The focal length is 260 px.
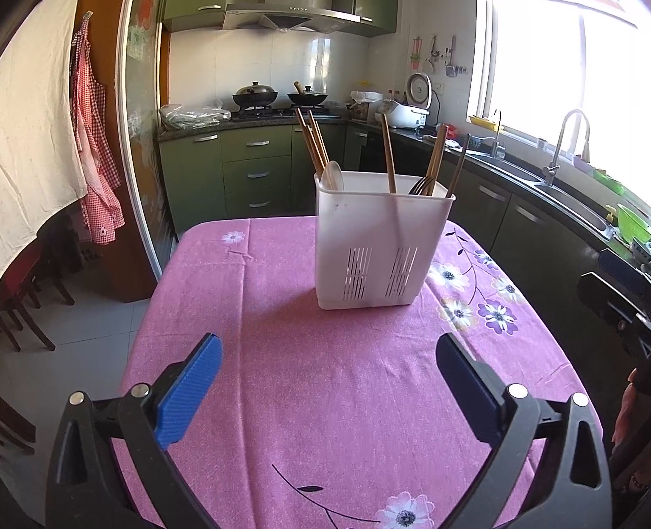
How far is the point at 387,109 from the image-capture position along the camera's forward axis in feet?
4.480

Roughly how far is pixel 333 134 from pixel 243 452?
184.4 cm

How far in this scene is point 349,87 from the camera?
198.1cm

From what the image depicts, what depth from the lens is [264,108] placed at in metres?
1.631

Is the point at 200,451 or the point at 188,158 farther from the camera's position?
the point at 188,158

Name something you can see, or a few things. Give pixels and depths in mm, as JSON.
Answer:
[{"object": "holder", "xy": [380, 245], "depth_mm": 267}]

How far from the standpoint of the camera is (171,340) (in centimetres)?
26.4

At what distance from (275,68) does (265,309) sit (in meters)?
2.150

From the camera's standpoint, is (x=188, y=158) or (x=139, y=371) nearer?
(x=139, y=371)

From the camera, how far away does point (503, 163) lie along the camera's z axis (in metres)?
1.057

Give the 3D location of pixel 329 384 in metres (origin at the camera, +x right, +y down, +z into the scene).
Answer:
(0.004, 0.120, 0.243)

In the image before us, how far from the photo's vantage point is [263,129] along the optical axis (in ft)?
4.843

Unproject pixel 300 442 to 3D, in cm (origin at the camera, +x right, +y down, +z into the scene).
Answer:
(-2.2, 15.7, 19.1)

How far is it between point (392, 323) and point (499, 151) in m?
1.366

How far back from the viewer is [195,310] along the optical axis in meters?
0.306

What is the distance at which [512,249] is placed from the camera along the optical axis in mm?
775

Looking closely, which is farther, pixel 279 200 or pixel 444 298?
pixel 279 200

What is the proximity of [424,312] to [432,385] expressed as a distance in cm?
11.1
